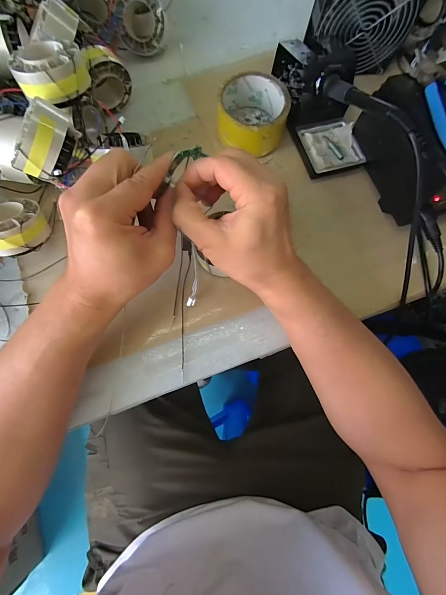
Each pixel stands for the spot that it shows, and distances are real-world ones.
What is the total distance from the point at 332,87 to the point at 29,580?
139.6 cm

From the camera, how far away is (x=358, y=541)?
38.1 cm

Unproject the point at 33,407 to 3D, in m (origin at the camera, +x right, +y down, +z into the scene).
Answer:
(-0.150, 0.087, 0.228)

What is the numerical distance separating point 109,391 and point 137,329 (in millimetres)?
69

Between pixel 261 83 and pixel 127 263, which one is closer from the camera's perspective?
pixel 127 263

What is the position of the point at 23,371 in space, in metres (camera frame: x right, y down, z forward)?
(-0.153, 0.057, 0.221)

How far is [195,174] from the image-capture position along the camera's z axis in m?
0.241

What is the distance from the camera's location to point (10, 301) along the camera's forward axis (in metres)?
0.320

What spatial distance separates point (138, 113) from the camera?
38.3 cm

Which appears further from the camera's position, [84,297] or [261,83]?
[261,83]

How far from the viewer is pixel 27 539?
0.856m

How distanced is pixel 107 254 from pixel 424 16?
50.8 cm

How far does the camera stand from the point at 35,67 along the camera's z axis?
0.263 meters

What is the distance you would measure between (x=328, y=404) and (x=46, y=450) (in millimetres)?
268

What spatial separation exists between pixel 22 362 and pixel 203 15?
54.2 centimetres

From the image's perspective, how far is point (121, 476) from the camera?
1.280 ft

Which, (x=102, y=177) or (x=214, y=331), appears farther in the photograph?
(x=214, y=331)

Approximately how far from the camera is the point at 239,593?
0.279 metres

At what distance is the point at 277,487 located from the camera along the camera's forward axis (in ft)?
1.372

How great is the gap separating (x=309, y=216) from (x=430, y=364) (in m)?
0.394

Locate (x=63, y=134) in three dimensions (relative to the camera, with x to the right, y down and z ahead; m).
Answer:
(-0.141, -0.144, 0.255)

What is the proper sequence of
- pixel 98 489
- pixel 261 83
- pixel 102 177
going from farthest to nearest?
pixel 98 489
pixel 261 83
pixel 102 177

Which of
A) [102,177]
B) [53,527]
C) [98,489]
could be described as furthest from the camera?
[53,527]
